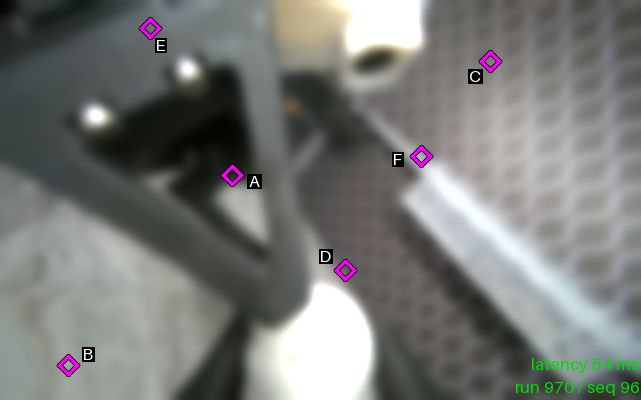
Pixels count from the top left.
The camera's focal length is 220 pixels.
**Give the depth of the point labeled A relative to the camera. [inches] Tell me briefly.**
About 4.8 inches.

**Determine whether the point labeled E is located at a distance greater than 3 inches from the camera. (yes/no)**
No.

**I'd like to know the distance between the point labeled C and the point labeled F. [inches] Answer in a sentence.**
My estimate is 11.0 inches.

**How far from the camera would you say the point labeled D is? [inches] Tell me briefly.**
29.8 inches, roughly.

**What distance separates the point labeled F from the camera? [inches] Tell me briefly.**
24.1 inches.

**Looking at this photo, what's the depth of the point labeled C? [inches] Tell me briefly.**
About 22.8 inches.

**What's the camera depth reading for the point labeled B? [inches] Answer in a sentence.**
It's about 9.8 inches away.

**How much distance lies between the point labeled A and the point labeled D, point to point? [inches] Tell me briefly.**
Around 27.6 inches, point to point.

